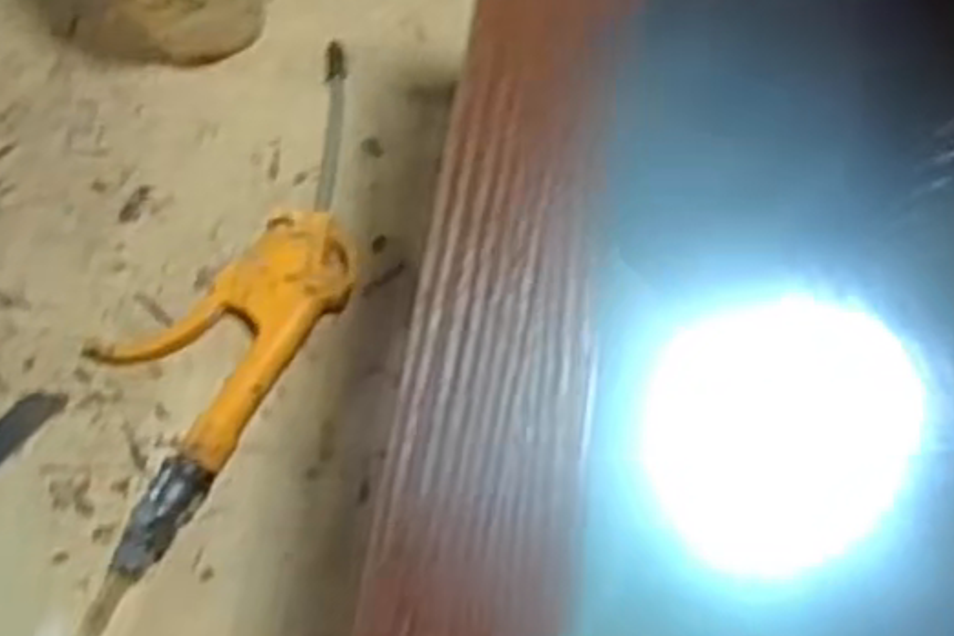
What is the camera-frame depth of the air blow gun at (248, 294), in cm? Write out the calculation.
Opposite edges: (337, 43), (111, 596)
True size parallel to the image plane ≈ 28.0 cm
Size in pixels = sqrt((337 - 111)^2 + (596 - 43)^2) = 597 px
Focal length ≈ 1200 px
Distance from the camera = focal length * true size / size in pixels = 1200 * 28.0 / 597 = 56.3 cm
